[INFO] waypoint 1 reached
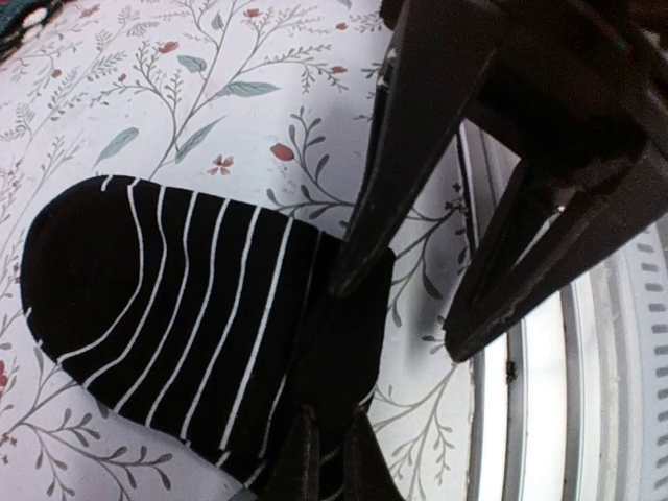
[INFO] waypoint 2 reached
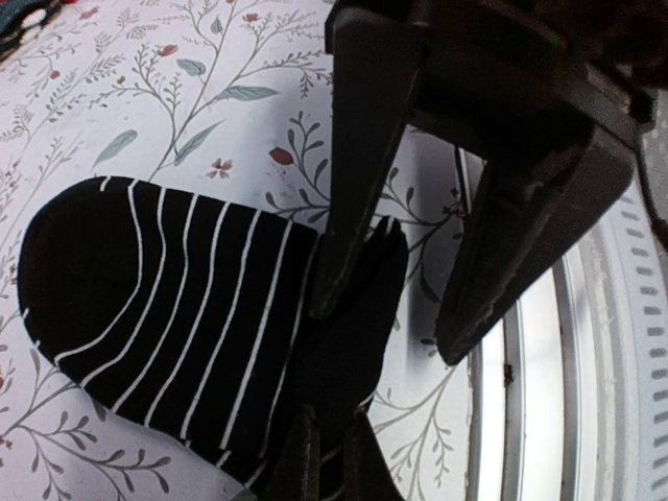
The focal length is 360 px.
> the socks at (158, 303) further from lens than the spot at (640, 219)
No.
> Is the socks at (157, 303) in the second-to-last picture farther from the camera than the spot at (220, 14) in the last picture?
No.
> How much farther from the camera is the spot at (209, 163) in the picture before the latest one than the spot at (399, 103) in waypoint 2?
6.6 centimetres.
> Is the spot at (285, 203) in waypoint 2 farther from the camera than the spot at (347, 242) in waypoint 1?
Yes.
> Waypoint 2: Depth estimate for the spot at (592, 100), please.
6.5 centimetres.
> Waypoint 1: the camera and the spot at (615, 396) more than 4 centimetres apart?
Yes.
